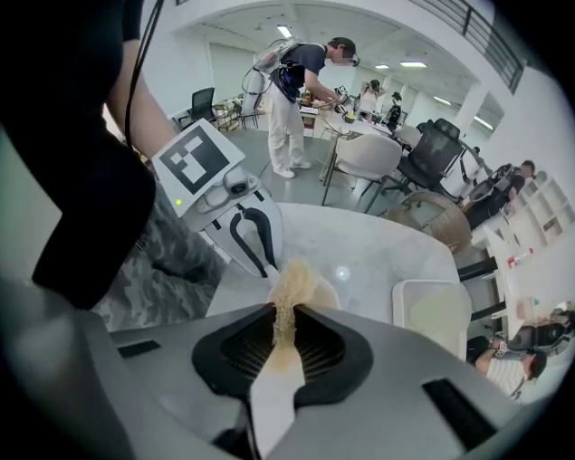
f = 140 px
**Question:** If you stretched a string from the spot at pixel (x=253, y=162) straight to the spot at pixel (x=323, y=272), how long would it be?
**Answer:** 1678 millimetres

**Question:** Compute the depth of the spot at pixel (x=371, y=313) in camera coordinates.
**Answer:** 208 millimetres

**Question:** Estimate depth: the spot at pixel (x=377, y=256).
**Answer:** 271 millimetres

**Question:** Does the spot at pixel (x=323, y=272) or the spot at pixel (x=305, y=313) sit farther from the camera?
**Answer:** The spot at pixel (x=323, y=272)

